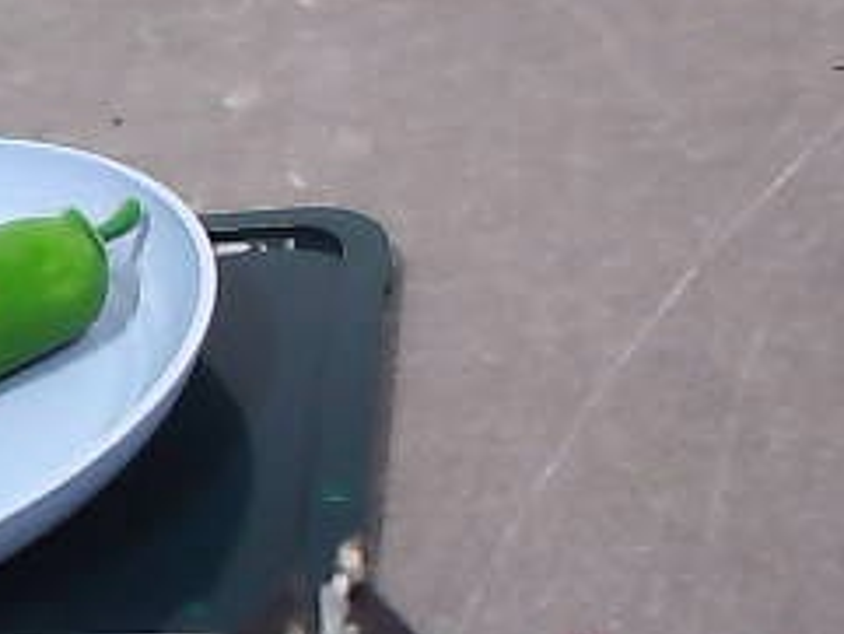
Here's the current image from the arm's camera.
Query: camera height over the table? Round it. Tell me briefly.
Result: It's 21 cm up.
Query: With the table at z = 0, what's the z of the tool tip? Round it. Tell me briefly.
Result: The tips are 12 cm up.
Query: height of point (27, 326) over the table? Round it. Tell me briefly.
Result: Its height is 2 cm.
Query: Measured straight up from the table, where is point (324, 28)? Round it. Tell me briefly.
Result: It's 0 cm up.
